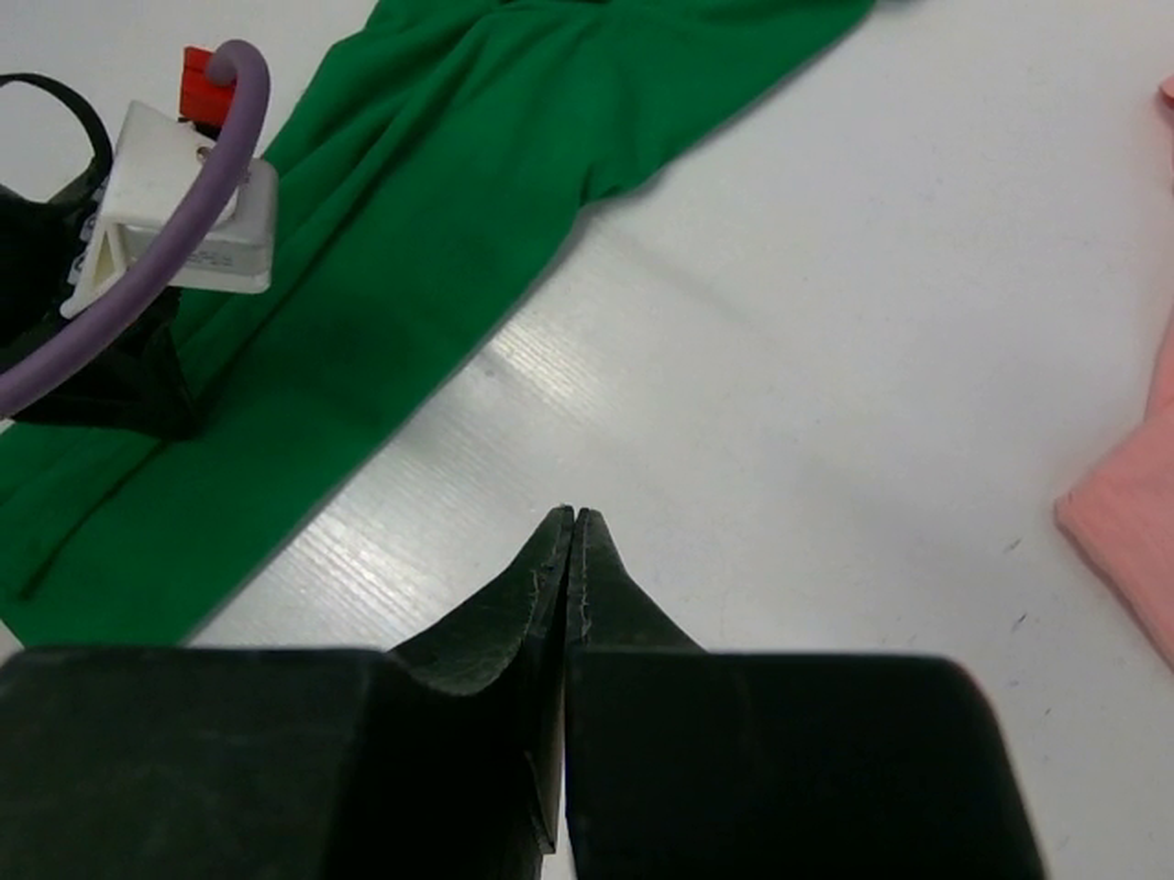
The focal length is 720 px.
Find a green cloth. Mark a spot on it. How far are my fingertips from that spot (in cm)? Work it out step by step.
Where the fingertips would meet: pixel (575, 525), depth ≈ 14.9 cm
Green cloth: pixel (443, 151), depth ≈ 36.6 cm
Forward = object depth - fingertip depth = 36.6 - 14.9 = 21.7 cm
Right of the fingertips ≈ -7.6 cm
Down from the fingertips ≈ -16.4 cm
Distance = sqrt(forward^2 + right^2 + down^2) = sqrt(21.7^2 + (-7.6)^2 + (-16.4)^2) = 28.2 cm
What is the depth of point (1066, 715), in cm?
33.9
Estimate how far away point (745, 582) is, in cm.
35.2
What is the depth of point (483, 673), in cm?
6.8
